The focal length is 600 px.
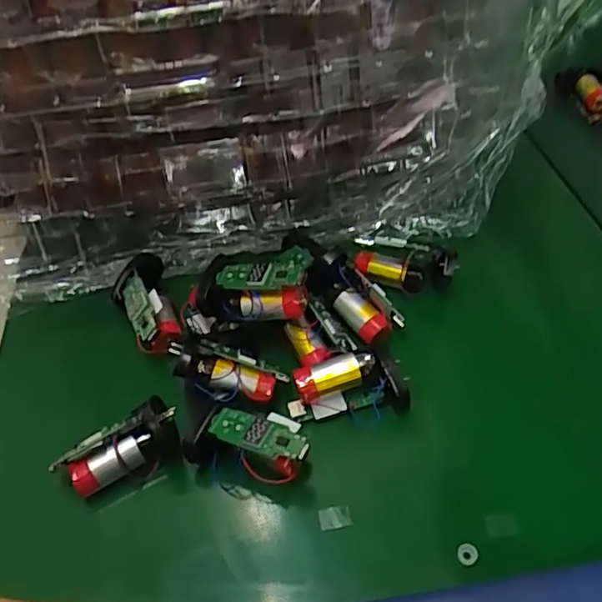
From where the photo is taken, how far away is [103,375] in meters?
0.378

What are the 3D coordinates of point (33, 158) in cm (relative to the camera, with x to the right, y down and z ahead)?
(-12.6, -6.8, 28.5)

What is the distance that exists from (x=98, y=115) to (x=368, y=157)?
0.130m

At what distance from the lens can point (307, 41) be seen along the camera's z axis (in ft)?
0.797

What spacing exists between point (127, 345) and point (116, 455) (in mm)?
128

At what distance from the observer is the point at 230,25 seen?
0.218 meters

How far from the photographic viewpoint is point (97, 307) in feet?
1.118

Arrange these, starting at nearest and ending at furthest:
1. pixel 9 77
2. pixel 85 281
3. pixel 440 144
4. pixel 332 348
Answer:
1. pixel 9 77
2. pixel 332 348
3. pixel 440 144
4. pixel 85 281

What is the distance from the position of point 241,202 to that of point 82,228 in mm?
91

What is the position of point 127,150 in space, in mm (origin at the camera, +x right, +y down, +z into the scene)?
(-83, -72, 290)

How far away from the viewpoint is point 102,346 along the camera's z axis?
0.364m

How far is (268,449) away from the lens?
239 millimetres

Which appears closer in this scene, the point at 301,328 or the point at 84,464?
the point at 84,464

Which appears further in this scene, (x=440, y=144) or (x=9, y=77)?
(x=440, y=144)

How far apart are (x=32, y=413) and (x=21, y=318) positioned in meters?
0.078

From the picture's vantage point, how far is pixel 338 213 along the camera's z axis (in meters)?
0.330

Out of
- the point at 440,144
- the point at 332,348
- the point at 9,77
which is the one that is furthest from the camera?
the point at 440,144

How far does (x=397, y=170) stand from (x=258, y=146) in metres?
0.073

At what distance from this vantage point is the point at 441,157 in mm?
313

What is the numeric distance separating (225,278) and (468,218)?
14.7 centimetres

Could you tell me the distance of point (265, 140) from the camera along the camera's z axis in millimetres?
295

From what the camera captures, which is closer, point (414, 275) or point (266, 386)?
point (266, 386)

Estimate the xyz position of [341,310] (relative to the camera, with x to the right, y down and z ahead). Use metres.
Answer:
(0.020, 0.005, 0.302)
